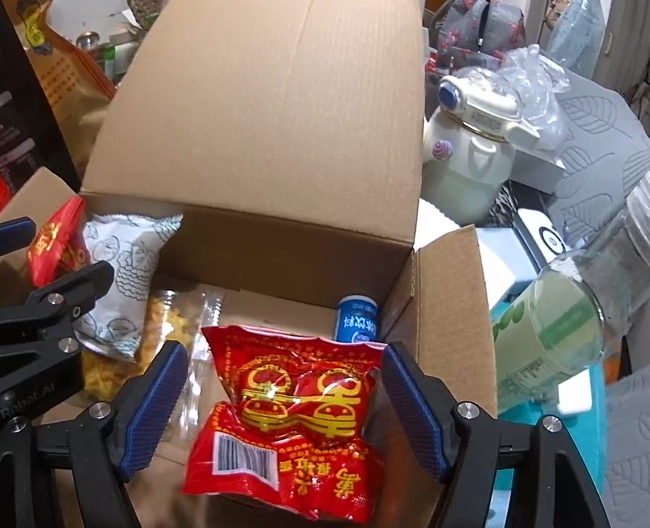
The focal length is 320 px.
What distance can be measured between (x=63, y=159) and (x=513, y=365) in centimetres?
35.6

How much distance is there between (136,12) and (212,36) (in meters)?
0.256

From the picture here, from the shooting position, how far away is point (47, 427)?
0.052m

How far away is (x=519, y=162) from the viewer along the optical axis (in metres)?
0.382

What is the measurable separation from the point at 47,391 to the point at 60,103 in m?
0.238

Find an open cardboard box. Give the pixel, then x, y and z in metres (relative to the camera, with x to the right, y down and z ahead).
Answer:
[271, 93], at (-0.032, -0.108, 0.178)

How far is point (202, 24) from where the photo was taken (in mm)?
186

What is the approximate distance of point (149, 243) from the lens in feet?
0.548

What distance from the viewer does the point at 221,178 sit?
0.174 m

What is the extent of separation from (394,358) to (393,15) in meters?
0.236

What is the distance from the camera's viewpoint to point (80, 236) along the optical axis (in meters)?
0.136

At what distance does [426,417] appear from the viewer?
7.8cm

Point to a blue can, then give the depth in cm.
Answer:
[357, 318], 20.6 cm

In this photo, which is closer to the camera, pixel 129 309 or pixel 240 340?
pixel 240 340

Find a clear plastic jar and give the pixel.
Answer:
(590, 314)

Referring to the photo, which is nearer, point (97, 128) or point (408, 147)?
point (408, 147)

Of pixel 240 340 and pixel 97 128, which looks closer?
pixel 240 340

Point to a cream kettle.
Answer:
(472, 154)

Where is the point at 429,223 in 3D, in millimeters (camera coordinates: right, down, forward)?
(80, -30, 229)

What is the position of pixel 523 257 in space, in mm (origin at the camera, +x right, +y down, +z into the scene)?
(202, -6, 275)

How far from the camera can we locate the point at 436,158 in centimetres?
26.9
